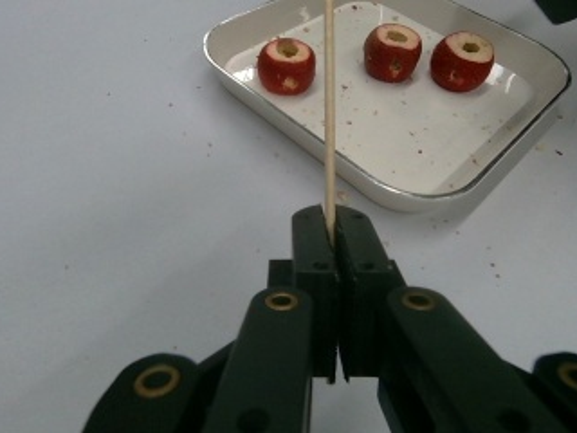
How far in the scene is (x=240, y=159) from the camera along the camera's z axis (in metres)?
0.174

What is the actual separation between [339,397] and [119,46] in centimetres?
21.1

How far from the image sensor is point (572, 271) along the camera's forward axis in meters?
0.152

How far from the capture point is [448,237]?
0.158 metres

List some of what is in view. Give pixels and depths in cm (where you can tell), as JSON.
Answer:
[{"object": "fruit", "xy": [285, 65], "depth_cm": 18.4}, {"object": "thin wooden skewer", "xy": [329, 116]}]

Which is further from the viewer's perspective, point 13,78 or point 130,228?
point 13,78

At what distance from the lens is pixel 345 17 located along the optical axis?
24.6 cm

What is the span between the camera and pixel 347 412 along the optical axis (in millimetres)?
117

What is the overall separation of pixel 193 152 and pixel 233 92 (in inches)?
1.54

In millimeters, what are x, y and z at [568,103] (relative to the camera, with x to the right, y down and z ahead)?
(155, -62, 215)

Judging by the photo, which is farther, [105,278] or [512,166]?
[512,166]

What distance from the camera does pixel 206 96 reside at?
0.197 m

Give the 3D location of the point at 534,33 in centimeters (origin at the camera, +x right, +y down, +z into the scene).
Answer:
(16.4, -12.2, 25.9)

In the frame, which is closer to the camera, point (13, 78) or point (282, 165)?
point (282, 165)

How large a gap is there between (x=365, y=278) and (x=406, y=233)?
9.0cm

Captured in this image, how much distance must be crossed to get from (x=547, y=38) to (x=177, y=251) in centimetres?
27.1

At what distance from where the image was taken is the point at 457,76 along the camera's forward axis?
7.84 inches

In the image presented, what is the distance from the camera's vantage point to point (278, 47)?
0.193 metres
